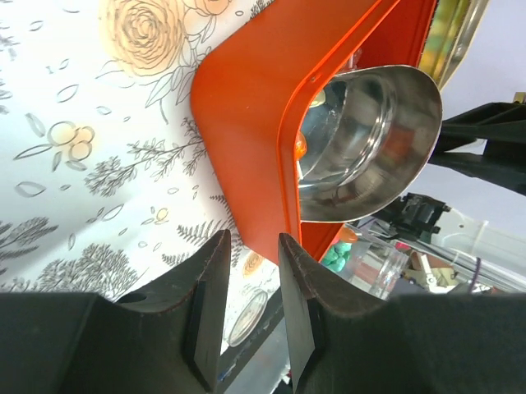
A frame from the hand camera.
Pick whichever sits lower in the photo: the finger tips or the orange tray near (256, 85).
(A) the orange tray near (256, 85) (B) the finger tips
B
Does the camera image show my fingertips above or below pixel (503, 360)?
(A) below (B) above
B
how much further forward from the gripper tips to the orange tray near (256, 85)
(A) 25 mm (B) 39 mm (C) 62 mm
B
